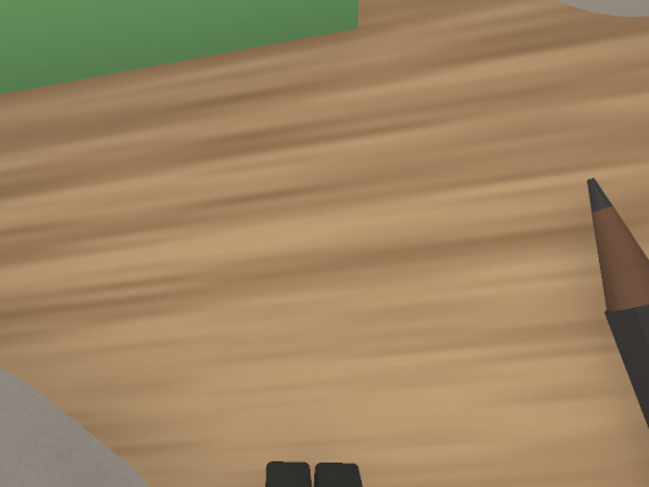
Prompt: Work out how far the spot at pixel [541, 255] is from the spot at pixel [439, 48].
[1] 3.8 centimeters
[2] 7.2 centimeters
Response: 1

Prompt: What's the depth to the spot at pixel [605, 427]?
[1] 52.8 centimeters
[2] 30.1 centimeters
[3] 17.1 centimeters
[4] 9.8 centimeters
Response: 4

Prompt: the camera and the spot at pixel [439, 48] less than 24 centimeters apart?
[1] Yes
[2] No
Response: 1

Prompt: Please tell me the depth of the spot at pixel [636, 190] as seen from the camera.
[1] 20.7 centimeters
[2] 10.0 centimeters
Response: 2

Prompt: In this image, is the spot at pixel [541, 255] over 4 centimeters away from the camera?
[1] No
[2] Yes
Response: 2

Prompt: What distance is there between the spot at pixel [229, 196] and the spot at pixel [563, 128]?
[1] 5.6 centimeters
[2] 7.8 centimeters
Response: 1

